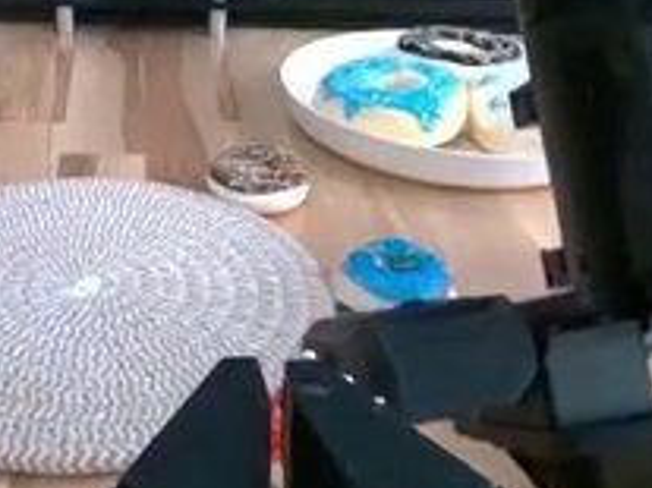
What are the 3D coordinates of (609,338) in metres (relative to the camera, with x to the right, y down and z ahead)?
(0.056, 0.019, 0.216)

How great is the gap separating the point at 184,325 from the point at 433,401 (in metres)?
0.194

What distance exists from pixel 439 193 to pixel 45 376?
0.241 meters

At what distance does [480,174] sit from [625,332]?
1.008 feet

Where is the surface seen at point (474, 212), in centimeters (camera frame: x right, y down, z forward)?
(6.9, -1.5, 50.5)

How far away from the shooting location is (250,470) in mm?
78

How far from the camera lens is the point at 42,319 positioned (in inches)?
14.67

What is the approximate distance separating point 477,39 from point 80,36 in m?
0.260

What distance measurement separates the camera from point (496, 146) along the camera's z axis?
53.6 cm

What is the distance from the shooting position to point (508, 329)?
0.207m

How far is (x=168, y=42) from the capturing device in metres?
0.686

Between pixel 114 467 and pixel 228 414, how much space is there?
0.781 ft

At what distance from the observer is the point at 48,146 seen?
1.714 ft

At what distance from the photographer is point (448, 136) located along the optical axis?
0.535 meters

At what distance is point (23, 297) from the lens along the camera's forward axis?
38.4cm

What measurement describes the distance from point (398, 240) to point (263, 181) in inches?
3.15

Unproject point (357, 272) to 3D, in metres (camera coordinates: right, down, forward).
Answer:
(0.011, 0.011, 0.416)

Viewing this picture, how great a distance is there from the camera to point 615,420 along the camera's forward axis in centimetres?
21.6
